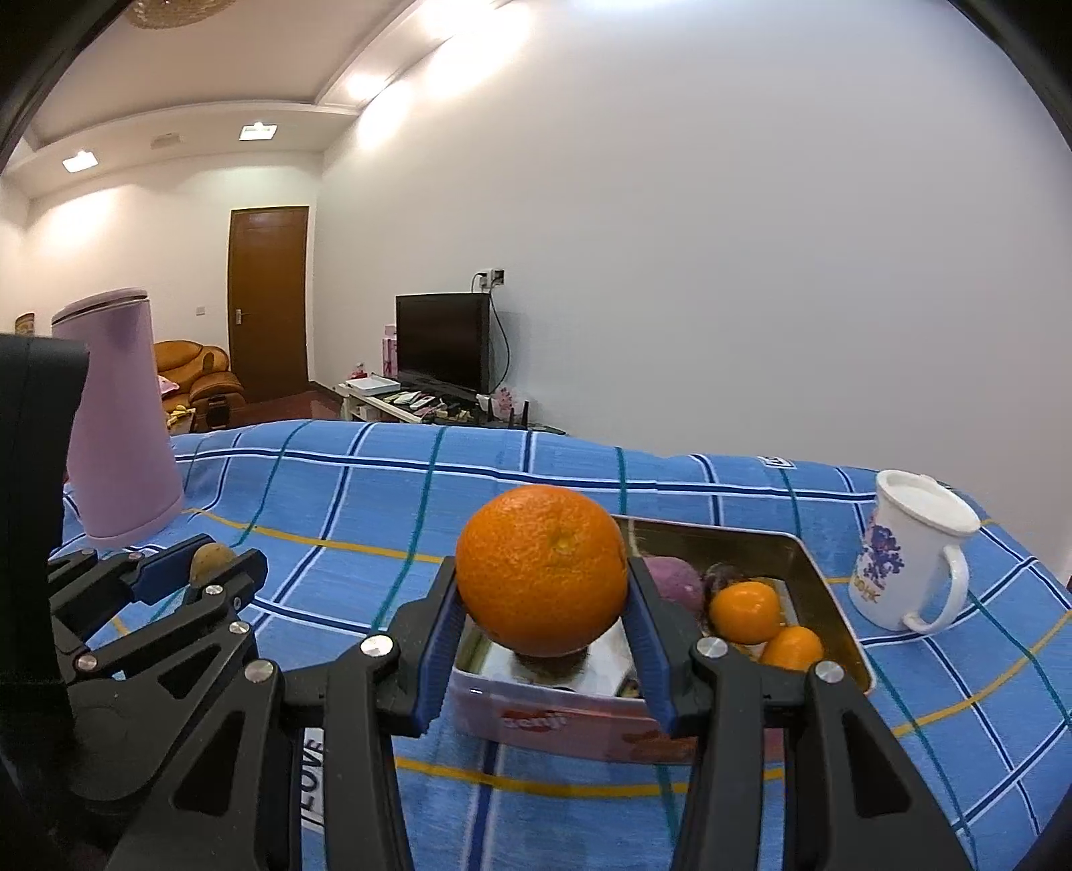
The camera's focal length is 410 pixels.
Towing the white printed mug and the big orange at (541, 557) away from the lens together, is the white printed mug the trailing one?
no
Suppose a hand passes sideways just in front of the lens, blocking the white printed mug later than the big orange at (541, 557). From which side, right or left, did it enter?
left
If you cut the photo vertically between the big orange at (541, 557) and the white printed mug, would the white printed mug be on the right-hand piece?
yes
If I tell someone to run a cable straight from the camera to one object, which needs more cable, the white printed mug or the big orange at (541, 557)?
the white printed mug
